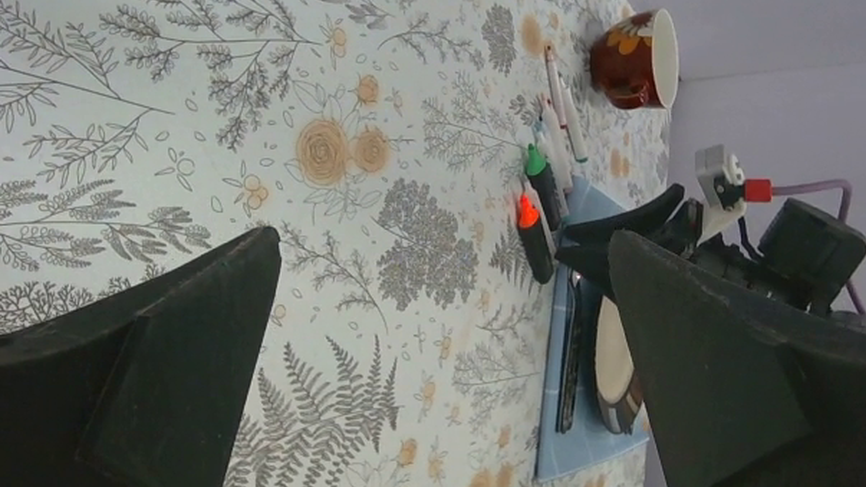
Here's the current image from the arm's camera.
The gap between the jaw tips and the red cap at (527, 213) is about 368 mm.
